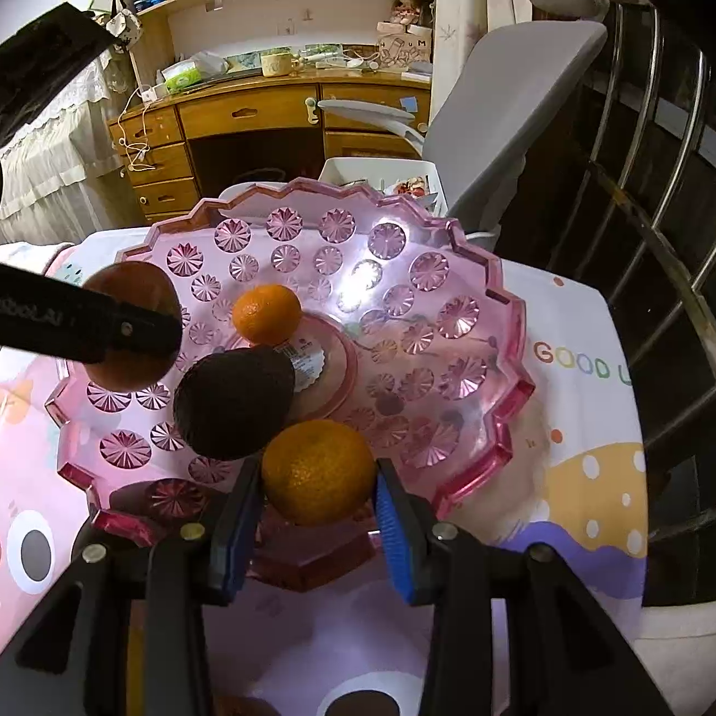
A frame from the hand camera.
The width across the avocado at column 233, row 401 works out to 57 mm.
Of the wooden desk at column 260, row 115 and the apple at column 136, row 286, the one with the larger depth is the wooden desk.
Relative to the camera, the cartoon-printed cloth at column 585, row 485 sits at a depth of 164 mm.
